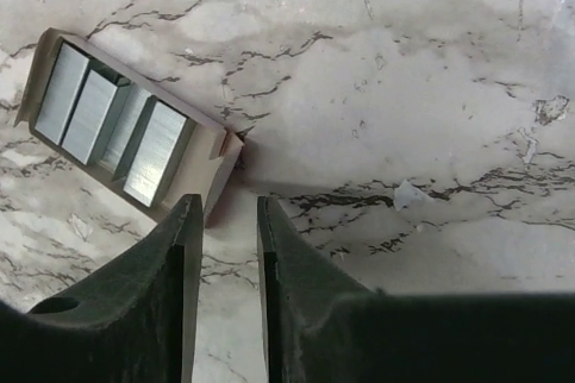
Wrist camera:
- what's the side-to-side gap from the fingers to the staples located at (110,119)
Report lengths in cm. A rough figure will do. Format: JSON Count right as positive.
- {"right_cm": -4}
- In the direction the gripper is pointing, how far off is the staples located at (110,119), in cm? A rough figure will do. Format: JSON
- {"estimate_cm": 4}
